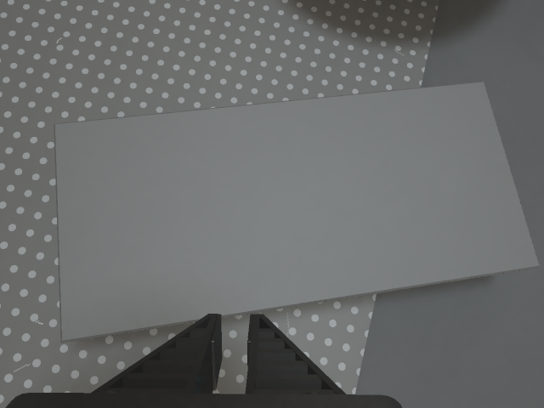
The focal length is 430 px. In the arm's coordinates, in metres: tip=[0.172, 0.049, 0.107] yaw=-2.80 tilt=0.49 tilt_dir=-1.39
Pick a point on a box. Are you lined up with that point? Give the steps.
Box: pixel (280, 206)
Spot straight below the gripper: (235, 330)
Error right in the picture ≈ 0.017 m
Error up in the picture ≈ 0.048 m
Picture right, in the arm's axes = (cos(yaw), sin(yaw)) = (cos(-2.80), sin(-2.80)) = (-0.942, -0.335)
Picture up, in the arm's axes = (-sin(yaw), cos(yaw)) = (0.335, -0.942)
Move = error right × picture right + error up × picture up = 0.017 × (-0.942, -0.335) + 0.048 × (0.335, -0.942) = (0.000, -0.051) m
Goal = tip + move = (0.172, 0.049) + (0.000, -0.051) = (0.172, -0.002) m
Distance to move = √(0.000² + (-0.051)²) = 0.051 m
Lined up (within 0.02 m)? 0.051 ≥ 0.02, so no
